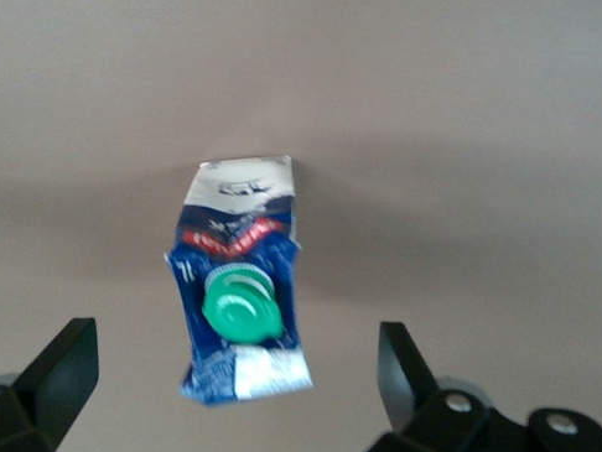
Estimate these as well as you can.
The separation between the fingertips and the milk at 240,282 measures 54 millimetres.
